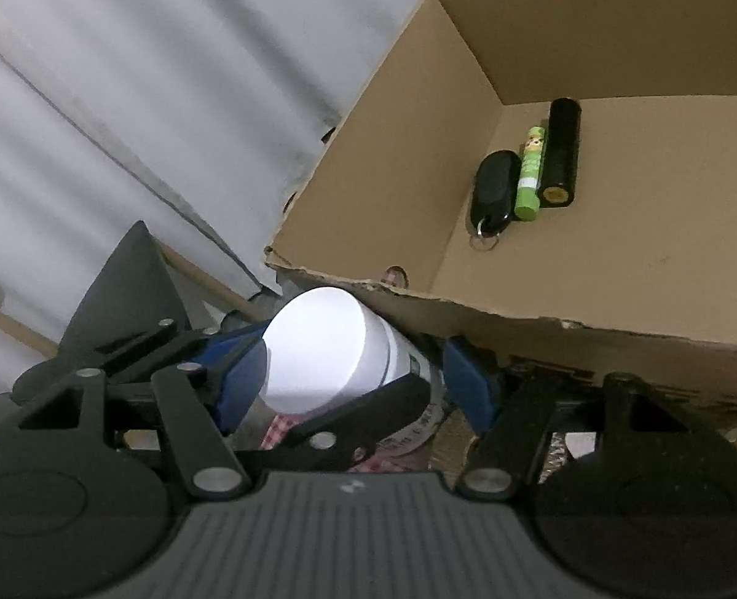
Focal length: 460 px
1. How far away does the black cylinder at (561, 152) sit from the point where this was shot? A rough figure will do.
0.27m from the camera.
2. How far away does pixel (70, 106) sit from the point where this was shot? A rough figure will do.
0.79m from the camera.
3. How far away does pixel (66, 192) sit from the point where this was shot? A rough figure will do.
0.85m from the camera.
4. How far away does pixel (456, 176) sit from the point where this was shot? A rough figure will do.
0.31m from the camera.
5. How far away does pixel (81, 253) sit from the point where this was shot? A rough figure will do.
0.91m from the camera.
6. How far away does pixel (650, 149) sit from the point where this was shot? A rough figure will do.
0.25m from the camera.
